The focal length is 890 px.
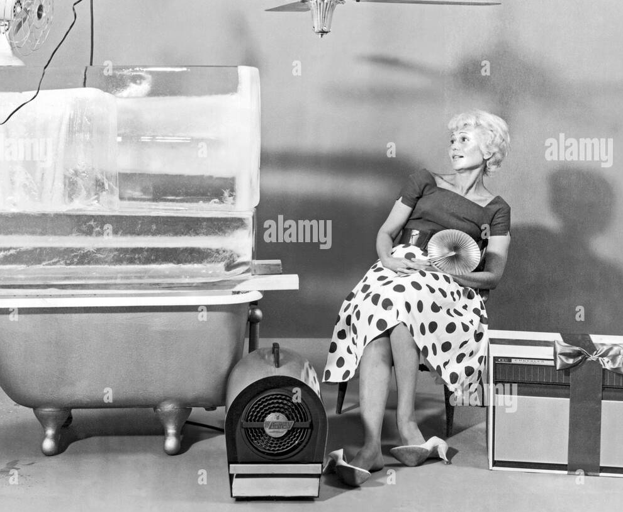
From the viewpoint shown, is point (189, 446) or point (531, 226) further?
point (531, 226)

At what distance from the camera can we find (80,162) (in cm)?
279

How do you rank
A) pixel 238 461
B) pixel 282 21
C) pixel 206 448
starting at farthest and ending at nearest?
pixel 282 21, pixel 206 448, pixel 238 461

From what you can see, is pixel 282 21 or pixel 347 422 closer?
pixel 347 422

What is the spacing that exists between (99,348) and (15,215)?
0.48 m

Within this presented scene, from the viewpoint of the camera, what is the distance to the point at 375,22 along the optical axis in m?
4.36

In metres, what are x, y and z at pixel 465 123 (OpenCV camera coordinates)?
(0.55, -0.48, 3.20)

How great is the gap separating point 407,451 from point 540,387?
466 millimetres

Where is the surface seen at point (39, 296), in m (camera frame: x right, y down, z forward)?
(-0.82, 0.12, 2.66)

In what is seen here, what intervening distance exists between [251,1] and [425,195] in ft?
5.46

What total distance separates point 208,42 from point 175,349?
2.10m

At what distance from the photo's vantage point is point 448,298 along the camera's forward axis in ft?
9.65

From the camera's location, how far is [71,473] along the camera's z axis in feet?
8.95

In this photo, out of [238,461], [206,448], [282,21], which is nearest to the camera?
[238,461]

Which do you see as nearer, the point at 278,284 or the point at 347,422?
the point at 278,284

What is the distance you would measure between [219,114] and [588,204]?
227 cm

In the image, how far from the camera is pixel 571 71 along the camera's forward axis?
437 centimetres

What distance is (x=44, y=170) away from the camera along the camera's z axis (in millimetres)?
2772

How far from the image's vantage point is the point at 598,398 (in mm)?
2699

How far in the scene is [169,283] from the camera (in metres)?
2.73

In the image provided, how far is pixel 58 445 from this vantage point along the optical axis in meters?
2.89

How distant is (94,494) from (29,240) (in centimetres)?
78

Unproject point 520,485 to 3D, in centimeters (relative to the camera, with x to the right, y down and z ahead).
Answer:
(63, 69, 268)
